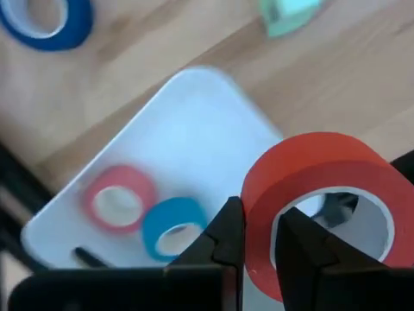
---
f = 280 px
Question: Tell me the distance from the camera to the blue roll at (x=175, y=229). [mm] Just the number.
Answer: 274

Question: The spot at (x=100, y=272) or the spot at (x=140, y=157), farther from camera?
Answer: spot at (x=140, y=157)

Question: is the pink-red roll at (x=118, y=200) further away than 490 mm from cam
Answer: nope

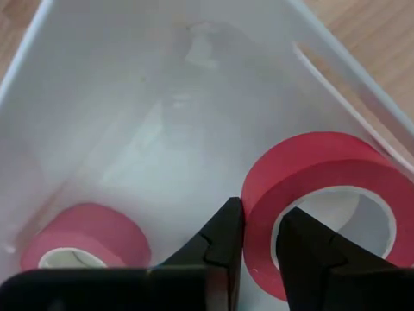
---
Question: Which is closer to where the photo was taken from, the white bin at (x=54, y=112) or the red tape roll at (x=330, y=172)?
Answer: red tape roll

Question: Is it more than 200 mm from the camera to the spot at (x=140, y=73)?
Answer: nope

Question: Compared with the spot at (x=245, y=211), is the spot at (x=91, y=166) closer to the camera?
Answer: nope

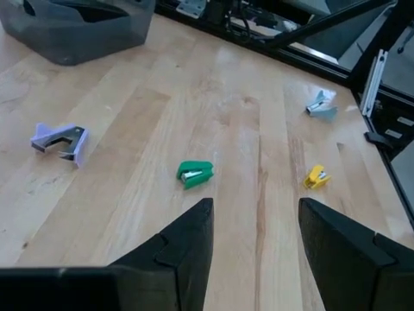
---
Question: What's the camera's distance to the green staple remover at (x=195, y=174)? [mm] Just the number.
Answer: 302

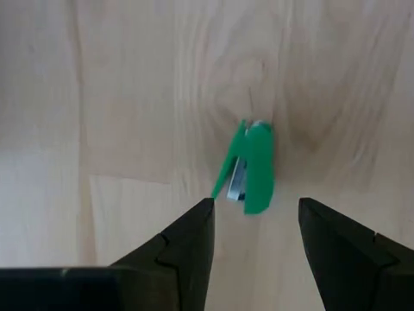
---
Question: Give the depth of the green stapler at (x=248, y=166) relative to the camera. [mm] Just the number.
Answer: 116

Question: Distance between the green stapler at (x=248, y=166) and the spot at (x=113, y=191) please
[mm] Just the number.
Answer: 79

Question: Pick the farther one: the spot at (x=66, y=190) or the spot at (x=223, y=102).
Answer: spot at (x=66, y=190)

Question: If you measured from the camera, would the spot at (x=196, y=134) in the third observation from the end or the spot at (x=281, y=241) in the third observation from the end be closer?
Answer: spot at (x=281, y=241) in the third observation from the end

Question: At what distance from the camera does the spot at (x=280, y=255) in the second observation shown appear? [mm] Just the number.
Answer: 89

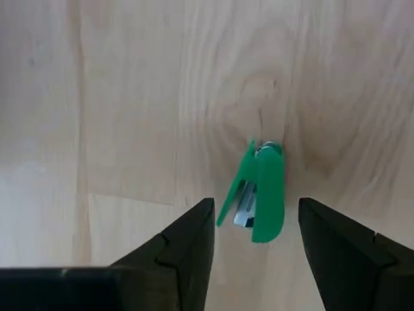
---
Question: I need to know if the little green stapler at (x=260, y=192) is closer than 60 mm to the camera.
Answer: nope

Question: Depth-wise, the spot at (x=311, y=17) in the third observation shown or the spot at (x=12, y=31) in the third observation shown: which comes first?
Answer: spot at (x=12, y=31) in the third observation shown

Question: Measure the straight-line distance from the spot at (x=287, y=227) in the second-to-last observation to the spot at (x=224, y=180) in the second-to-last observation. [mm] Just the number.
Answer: 39

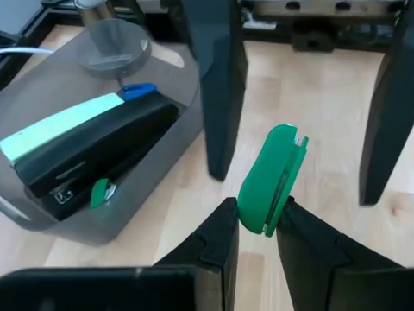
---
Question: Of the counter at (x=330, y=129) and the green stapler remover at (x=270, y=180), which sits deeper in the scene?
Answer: counter

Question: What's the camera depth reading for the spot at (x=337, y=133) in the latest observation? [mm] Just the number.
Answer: 290

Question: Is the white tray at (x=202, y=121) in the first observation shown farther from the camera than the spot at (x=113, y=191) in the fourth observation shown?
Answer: yep

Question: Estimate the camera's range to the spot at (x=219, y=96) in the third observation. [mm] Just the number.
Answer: 450

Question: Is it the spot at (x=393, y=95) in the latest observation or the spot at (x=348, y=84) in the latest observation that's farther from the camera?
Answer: spot at (x=348, y=84) in the latest observation

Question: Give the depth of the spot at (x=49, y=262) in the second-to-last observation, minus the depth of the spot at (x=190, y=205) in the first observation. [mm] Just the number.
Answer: -106

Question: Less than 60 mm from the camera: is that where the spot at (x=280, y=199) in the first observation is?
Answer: nope

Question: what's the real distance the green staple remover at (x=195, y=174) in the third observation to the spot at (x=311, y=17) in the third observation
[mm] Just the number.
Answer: 798

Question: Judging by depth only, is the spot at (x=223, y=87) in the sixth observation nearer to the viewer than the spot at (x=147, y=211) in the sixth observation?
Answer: yep

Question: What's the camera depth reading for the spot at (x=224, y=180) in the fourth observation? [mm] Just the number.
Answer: 134

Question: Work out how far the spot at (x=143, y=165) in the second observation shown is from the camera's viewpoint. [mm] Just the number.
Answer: 160

